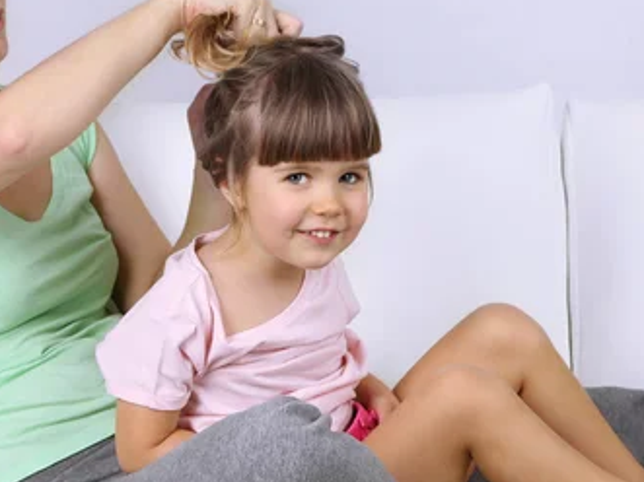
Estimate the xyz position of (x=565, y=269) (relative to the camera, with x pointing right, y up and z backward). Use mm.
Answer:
(328, -38, -2300)

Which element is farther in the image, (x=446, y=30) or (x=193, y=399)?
(x=446, y=30)

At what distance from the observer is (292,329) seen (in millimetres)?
1896

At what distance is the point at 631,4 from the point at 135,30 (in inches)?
62.2

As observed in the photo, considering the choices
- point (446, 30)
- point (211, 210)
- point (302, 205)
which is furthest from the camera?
point (446, 30)

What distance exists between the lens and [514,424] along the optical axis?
6.04ft

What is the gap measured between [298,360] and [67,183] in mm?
423

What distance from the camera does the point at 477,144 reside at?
2316mm

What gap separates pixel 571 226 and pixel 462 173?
17cm

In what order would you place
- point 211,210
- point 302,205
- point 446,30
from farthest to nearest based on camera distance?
1. point 446,30
2. point 211,210
3. point 302,205

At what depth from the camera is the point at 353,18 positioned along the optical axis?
3151 millimetres

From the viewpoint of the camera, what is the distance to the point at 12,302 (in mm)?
1984

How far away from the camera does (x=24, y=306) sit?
2.00 meters

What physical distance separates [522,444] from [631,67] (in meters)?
1.47

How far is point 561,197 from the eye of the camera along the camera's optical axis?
2327 millimetres

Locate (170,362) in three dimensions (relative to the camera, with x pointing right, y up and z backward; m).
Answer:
(-0.16, -0.13, -1.80)

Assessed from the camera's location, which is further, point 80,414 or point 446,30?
point 446,30

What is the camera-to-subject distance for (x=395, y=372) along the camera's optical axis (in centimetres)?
225

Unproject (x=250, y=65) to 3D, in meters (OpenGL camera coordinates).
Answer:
(-0.08, 0.19, -1.84)

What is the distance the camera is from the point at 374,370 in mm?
2253

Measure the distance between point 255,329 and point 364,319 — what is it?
411 mm

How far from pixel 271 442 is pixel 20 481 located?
475 mm

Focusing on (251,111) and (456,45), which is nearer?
(251,111)
